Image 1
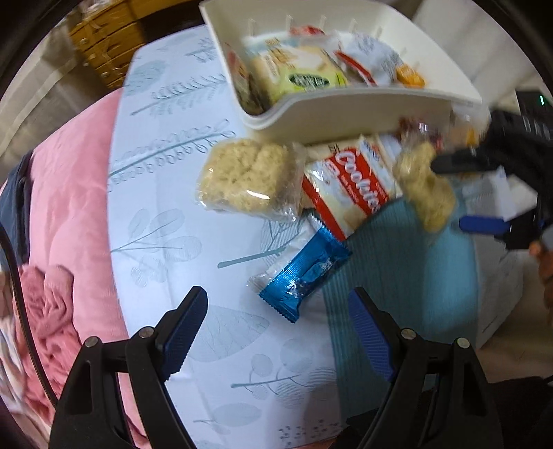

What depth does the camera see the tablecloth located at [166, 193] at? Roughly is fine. 0.19 m.
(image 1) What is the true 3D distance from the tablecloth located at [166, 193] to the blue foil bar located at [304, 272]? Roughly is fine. 0.15 m.
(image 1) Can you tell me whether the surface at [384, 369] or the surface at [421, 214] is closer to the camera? The surface at [384, 369].
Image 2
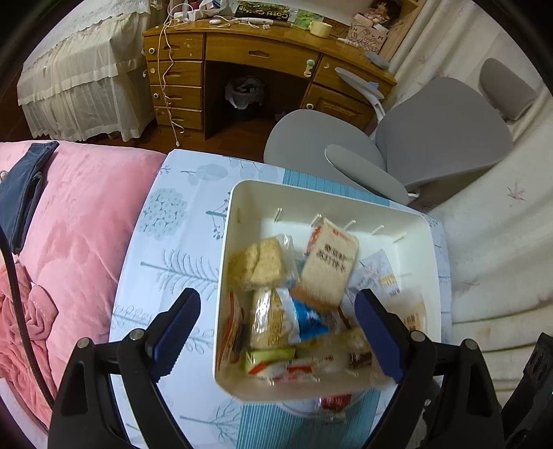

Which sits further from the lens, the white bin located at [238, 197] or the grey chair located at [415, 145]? The grey chair.
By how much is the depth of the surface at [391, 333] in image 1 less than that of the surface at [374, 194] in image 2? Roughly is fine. 0.33 m.
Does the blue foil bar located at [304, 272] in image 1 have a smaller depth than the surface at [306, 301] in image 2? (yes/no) Yes.
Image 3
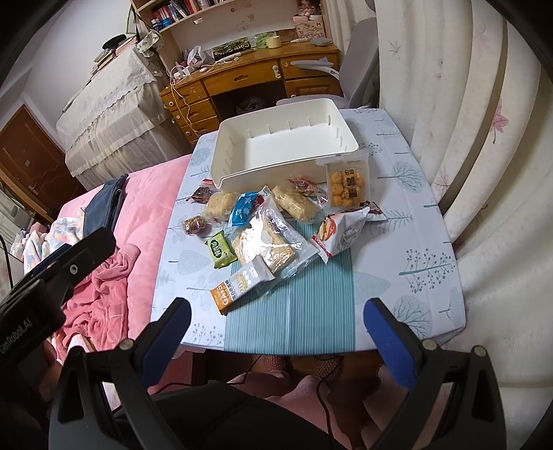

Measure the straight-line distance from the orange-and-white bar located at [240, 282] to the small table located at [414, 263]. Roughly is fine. 0.33 m.
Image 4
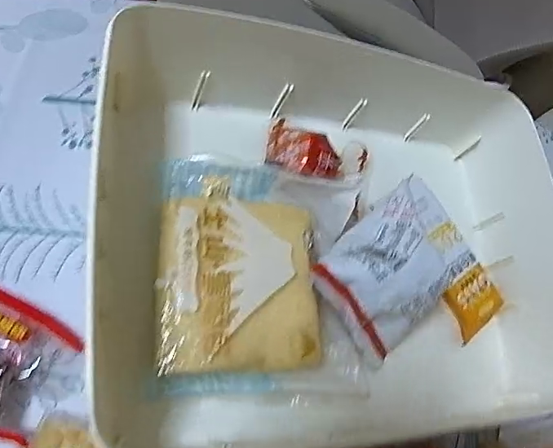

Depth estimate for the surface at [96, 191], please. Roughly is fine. 0.21 m.
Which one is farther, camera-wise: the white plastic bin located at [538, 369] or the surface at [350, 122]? The surface at [350, 122].
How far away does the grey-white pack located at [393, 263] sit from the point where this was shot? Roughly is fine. 0.29 m.
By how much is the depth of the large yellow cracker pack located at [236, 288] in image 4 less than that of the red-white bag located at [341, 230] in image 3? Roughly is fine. 0.05 m.
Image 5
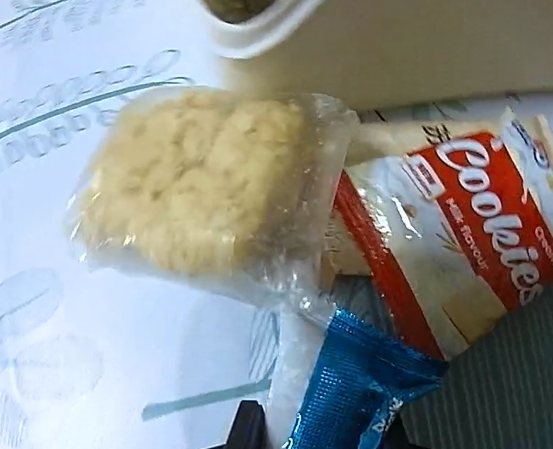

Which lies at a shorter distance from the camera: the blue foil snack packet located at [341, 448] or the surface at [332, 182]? The blue foil snack packet located at [341, 448].
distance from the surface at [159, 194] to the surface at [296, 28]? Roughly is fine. 0.06 m.
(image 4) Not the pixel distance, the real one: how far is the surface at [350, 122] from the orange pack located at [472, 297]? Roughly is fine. 0.16 m.
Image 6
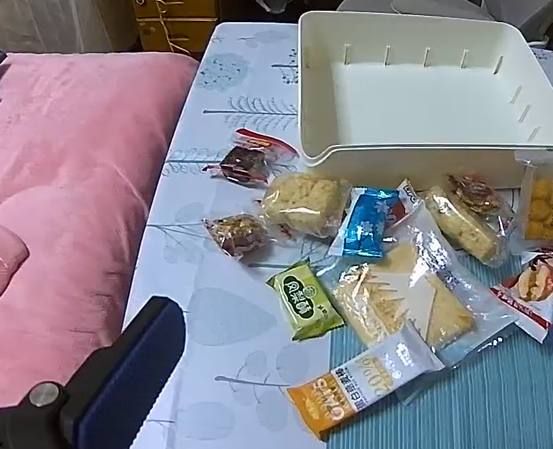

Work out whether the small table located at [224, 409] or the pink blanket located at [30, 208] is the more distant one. The pink blanket.
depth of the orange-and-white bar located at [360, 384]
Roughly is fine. 0.35 m.
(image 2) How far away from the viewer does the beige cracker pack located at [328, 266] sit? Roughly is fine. 0.26 m.
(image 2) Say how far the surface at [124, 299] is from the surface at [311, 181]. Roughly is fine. 0.37 m.
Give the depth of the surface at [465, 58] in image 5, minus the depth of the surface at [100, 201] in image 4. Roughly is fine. -0.08 m.
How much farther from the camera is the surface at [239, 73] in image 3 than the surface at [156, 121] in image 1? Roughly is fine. 0.78 m.
